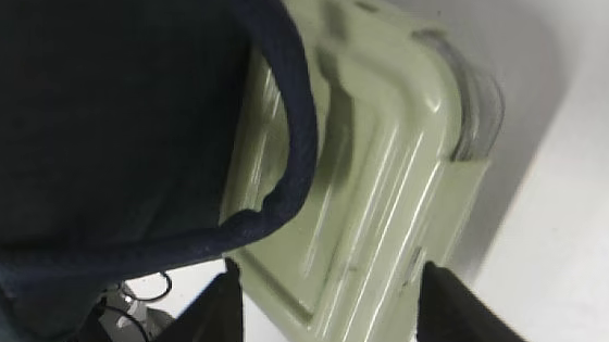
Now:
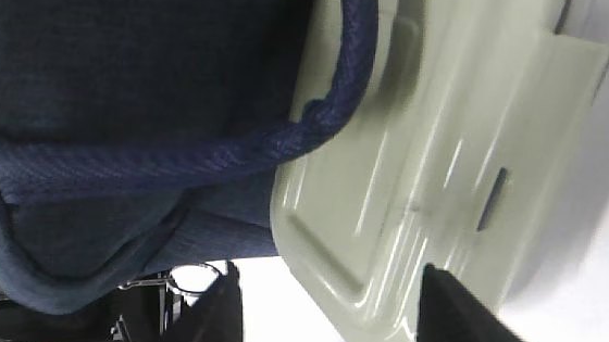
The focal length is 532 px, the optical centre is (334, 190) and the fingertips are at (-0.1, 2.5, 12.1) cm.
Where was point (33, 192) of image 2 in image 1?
[32, 288]
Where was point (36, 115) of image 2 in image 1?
[26, 225]
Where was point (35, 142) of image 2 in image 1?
[32, 252]
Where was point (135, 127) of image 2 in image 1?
[106, 210]
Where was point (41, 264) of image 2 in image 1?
[37, 332]
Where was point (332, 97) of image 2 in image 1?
[285, 194]
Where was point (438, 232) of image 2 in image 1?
[372, 287]
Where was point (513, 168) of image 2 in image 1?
[424, 246]
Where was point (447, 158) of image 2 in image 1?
[377, 236]
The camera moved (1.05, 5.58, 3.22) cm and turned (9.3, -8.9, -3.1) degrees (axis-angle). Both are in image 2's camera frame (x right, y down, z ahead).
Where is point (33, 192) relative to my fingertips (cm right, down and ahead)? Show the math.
In image 1: (32, 288)
Lens distortion: small
Corrected for the turn = (32, 288) rotated by (-9.3, 8.9, 3.1) degrees = (117, 356)
Disparity in y = 356 - 192 = 164 px
Pixels from centre = 356 - 190 = 166 px
Depth = (focal length * move down - pixels from centre * move ahead) / disparity = (532 * 5.58 - 166 * 3.22) / 164 = (2968.56 - 534.52) / 164 = 2434.04 / 164 = 14.8 cm
Right of the camera = (x - centre x) * depth / focal length = (33 - 334) * 14.8 / 532 = -8.4 cm
Down from the camera = (y - centre y) * depth / focal length = (192 - 190) * 14.8 / 532 = 0.1 cm
Offset = (right, down, depth) - fingertips = (-8.4, 0.1, 14.8) - (-0.1, 2.5, 12.1) = (-8.3, -2.4, 2.7) cm
Would the fingertips close on that exact spot? no
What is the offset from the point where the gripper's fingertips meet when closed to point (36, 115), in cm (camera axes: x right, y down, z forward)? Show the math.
In image 1: (26, 225)
Lens distortion: small
Corrected for the turn = (26, 225) rotated by (-9.3, 8.9, 3.1) degrees = (119, 294)
Disparity in y = 294 - 115 = 179 px
Pixels from centre = 294 - 190 = 104 px
Depth = (focal length * move down - pixels from centre * move ahead) / disparity = (532 * 5.58 - 104 * 3.22) / 179 = (2968.56 - 334.88) / 179 = 2633.68 / 179 = 14.7 cm
Right of the camera = (x - centre x) * depth / focal length = (36 - 334) * 14.7 / 532 = -8.2 cm
Down from the camera = (y - centre y) * depth / focal length = (115 - 190) * 14.7 / 532 = -2.1 cm
Offset = (right, down, depth) - fingertips = (-8.2, -2.1, 14.7) - (-0.1, 2.5, 12.1) = (-8.1, -4.6, 2.6) cm
Would the fingertips close on that exact spot? no
